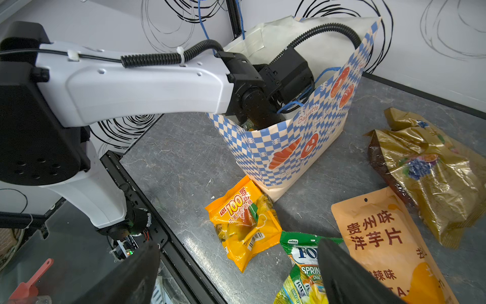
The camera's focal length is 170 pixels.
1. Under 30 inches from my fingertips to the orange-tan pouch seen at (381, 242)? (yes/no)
Yes
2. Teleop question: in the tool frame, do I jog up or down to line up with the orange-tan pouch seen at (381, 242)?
To aim directly at the orange-tan pouch seen at (381, 242), the end effector must shift, in its own frame, down.
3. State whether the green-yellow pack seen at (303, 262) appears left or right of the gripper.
The side of the gripper that the green-yellow pack seen at (303, 262) is on is the right.
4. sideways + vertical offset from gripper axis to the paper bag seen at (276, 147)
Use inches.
Aligning the claw with the paper bag seen at (276, 147) in the tool frame takes 2.4 inches to the right and 0.9 inches down.
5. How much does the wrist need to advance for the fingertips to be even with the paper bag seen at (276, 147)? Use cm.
Ignoring sideways offset, the paper bag seen at (276, 147) is ahead of the fingertips along the gripper's axis by 16.8 centimeters.
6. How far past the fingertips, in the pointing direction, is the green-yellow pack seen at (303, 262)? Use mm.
Ignoring sideways offset, the green-yellow pack seen at (303, 262) is ahead of the fingertips along the gripper's axis by 138 millimeters.
